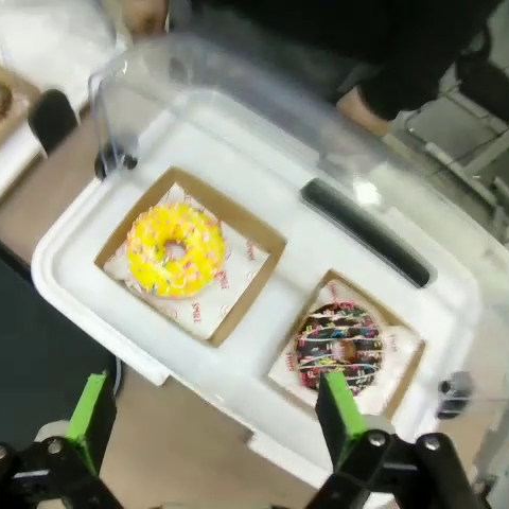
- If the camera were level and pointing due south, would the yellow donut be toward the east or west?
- East.
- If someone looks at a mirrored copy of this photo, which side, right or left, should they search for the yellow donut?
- Right.
